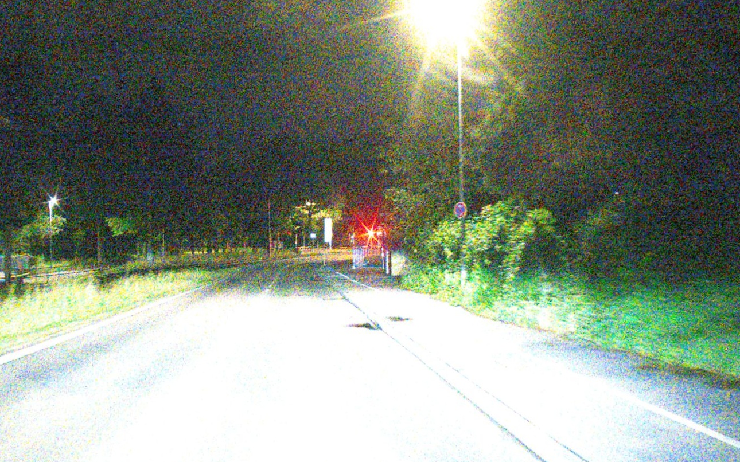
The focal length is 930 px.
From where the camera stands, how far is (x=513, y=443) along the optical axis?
7655mm

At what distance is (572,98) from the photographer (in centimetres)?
1998

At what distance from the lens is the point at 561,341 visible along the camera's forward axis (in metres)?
14.8

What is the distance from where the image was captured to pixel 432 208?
127 ft

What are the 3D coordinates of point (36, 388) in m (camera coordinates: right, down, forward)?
(-3.88, 1.74, 10.55)

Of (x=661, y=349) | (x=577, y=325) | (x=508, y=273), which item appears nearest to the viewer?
(x=661, y=349)

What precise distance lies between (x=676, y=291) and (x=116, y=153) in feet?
198

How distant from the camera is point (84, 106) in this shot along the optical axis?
7163 centimetres

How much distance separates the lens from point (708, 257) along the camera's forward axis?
46.2 feet

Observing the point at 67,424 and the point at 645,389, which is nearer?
the point at 67,424

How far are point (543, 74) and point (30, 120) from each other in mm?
34446

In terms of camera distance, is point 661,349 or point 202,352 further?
point 202,352

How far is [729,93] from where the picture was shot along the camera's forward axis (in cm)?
1699

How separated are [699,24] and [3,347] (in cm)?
1248

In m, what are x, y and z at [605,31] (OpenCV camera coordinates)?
(4.35, -3.52, 17.52)

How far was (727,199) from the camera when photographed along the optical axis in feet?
44.0

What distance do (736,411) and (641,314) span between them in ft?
18.3

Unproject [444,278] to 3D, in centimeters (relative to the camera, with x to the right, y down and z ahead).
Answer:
(247, 151, 3089)

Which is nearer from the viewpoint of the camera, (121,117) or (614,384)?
(614,384)

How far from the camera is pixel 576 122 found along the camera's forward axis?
20.8 m

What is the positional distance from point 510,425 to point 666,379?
8.49 ft

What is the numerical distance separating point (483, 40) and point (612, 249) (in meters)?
5.02

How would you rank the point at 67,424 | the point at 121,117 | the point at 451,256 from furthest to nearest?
the point at 121,117 → the point at 451,256 → the point at 67,424
